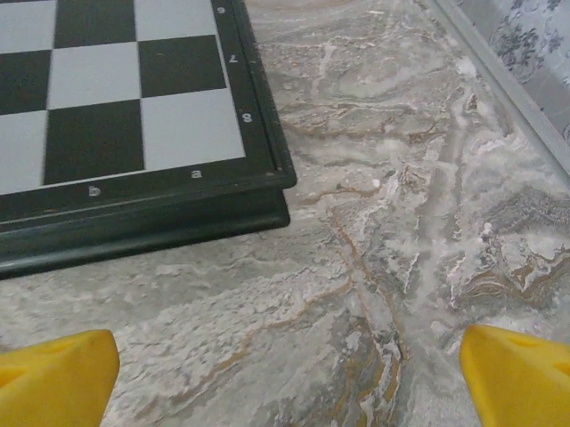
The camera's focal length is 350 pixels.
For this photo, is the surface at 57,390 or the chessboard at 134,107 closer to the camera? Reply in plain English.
Closer: the surface at 57,390
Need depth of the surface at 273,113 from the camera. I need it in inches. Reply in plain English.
Roughly 6.1 inches.
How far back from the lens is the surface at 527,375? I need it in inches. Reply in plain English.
Around 2.7 inches.
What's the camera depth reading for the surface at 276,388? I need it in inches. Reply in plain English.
It's roughly 5.6 inches from the lens.
